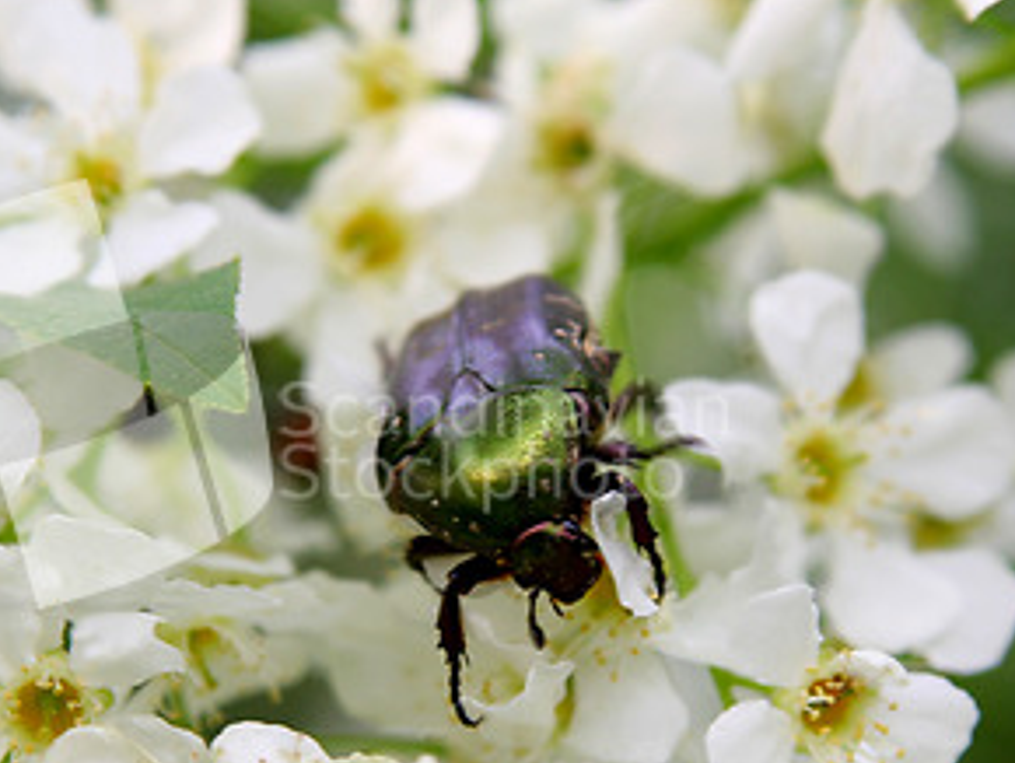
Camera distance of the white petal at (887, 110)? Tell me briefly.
Depth: 4.9 inches.
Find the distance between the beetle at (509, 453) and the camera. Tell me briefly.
The depth is 4.4 inches.
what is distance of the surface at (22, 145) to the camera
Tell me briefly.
Roughly 5.0 inches from the viewpoint.
